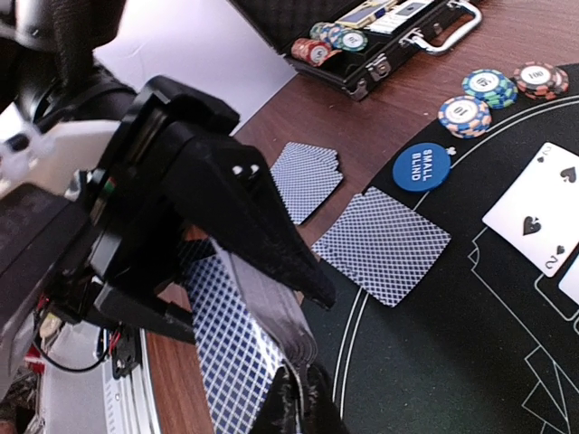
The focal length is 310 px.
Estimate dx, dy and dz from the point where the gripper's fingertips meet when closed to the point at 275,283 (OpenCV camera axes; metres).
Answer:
(-0.008, -0.030, 0.015)

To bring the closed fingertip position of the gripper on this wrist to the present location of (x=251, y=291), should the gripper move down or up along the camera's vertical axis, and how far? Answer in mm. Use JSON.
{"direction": "up", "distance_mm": 30}

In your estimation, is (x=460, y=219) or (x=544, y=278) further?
(x=460, y=219)

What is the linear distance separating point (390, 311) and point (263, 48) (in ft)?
1.505

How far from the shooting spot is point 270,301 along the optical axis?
98 millimetres

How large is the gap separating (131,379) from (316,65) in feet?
1.592

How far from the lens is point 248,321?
0.100 m

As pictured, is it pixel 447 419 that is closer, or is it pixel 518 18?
pixel 447 419

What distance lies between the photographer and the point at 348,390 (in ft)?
0.572

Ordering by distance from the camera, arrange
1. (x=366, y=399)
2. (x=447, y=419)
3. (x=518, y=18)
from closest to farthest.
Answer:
(x=447, y=419)
(x=366, y=399)
(x=518, y=18)

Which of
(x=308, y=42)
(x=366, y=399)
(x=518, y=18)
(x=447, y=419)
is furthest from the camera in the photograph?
(x=308, y=42)

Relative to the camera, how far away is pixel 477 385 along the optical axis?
131 mm

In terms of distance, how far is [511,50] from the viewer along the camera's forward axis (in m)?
0.228

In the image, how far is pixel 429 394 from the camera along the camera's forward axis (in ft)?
0.473

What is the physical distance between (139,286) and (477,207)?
0.206 m

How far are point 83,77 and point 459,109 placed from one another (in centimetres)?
25.5

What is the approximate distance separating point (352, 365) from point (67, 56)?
230 mm

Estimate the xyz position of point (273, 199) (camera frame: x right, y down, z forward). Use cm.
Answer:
(-0.9, -0.7, 13.4)

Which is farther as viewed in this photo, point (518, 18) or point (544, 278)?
point (518, 18)

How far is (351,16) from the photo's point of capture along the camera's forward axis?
40.8cm

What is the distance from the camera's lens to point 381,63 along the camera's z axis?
30.0 cm

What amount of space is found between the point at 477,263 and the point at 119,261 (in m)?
0.194

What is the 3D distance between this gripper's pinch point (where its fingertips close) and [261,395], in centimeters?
1.4

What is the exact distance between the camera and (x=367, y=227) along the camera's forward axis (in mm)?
232

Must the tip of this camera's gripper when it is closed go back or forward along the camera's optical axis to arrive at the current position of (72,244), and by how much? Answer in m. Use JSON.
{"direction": "back", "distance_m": 0.034}

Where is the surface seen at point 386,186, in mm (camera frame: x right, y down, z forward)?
(76, -23, 242)

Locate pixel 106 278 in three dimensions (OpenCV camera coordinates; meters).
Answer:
(-0.074, 0.025, 0.104)
